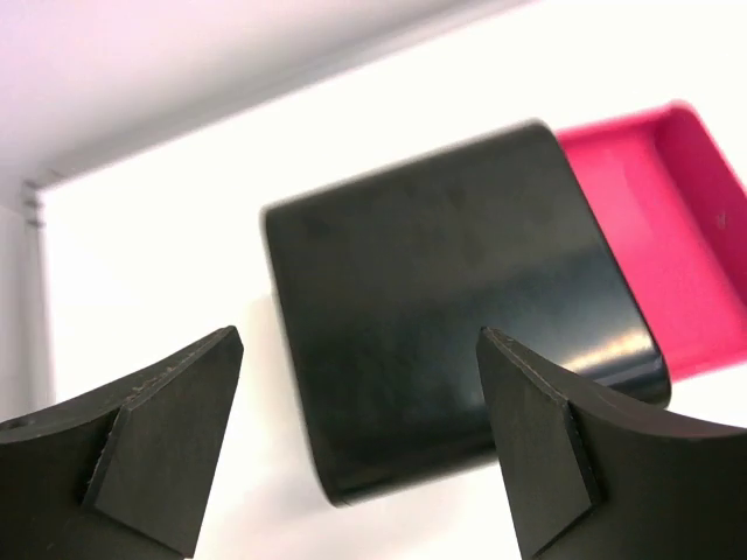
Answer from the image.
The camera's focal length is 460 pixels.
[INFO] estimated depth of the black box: 0.26 meters
